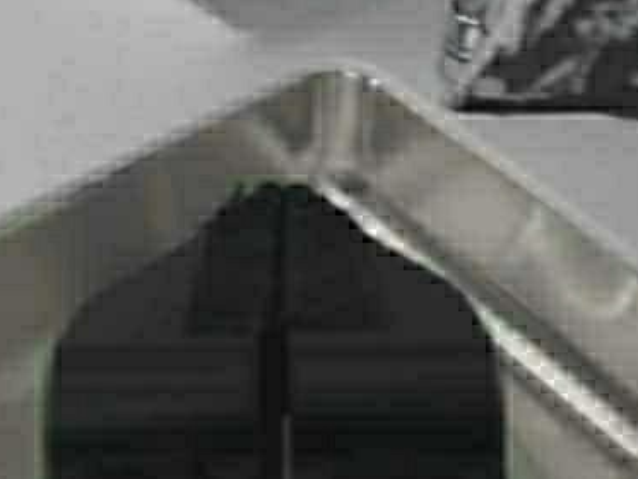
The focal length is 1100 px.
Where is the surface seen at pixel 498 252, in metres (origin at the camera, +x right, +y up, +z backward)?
(0.107, -0.008, -0.664)

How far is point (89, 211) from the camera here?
0.659 metres

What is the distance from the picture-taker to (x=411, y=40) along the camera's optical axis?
744 mm

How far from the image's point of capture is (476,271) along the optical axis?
691mm

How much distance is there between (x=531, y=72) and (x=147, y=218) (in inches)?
12.02

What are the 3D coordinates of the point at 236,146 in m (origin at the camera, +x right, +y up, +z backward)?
(-0.053, 0.060, -0.714)

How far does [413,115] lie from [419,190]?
0.049 m

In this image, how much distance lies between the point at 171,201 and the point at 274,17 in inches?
6.11

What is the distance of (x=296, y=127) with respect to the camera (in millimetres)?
731

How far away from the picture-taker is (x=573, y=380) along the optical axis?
0.671 meters

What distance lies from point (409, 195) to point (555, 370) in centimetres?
14.1

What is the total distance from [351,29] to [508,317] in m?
0.227

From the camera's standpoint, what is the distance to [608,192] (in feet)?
2.158

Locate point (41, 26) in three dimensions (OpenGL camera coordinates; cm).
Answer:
(-19.0, 14.6, -74.7)

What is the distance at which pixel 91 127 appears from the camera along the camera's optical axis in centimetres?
68.1

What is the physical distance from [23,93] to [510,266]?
0.324 meters

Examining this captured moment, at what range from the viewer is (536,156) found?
26.72 inches

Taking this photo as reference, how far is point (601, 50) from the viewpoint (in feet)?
1.587
